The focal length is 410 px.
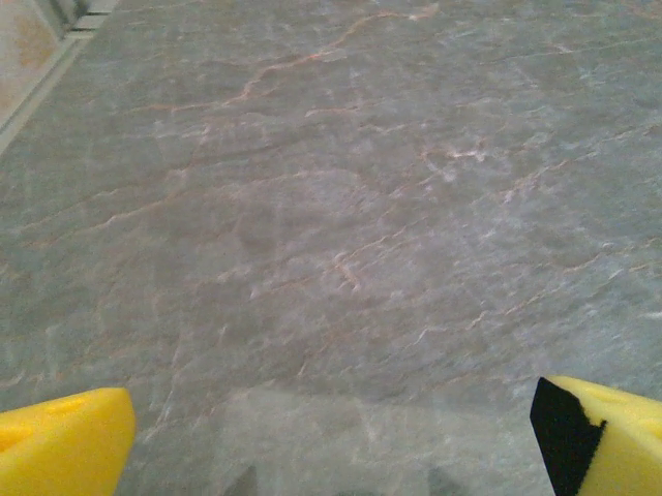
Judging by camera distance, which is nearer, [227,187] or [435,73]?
[227,187]

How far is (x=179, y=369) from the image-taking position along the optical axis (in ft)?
0.565

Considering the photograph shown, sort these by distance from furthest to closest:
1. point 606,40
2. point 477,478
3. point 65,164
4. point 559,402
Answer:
point 606,40 → point 65,164 → point 477,478 → point 559,402

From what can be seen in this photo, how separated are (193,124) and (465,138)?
0.565ft

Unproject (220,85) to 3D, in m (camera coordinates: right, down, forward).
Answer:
(-0.075, -0.117, 0.288)

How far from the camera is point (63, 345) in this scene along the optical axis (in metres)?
0.181

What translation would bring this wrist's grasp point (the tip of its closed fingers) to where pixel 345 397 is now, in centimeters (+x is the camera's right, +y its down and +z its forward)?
(0.7, 2.5, 6.9)

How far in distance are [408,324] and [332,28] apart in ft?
0.849

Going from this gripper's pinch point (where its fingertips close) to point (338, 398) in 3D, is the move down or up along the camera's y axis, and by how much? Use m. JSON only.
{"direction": "down", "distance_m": 0.025}

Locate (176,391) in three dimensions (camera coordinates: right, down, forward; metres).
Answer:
(-0.062, 0.059, 0.167)

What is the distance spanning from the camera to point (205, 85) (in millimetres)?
289

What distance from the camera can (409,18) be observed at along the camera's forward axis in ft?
1.080

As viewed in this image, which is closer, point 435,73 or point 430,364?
point 430,364

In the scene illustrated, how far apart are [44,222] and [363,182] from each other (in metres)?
0.178

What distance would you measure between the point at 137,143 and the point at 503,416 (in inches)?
9.89

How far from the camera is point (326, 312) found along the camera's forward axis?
0.184 m

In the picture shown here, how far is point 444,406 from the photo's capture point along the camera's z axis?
15.9cm

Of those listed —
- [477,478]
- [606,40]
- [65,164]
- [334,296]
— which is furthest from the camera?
[606,40]

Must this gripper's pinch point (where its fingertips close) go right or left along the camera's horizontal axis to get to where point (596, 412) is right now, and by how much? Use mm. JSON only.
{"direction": "right", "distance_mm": 47}

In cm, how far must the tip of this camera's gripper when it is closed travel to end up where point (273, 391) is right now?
7.8

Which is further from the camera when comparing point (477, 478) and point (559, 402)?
point (477, 478)

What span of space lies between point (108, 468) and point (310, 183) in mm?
171

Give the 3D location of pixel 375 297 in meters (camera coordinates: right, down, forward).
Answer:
(0.023, 0.022, 0.187)

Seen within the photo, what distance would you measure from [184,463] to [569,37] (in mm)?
368

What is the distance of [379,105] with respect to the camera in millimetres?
266

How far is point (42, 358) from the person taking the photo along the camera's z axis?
0.583 ft

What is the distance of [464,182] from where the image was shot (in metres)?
0.224
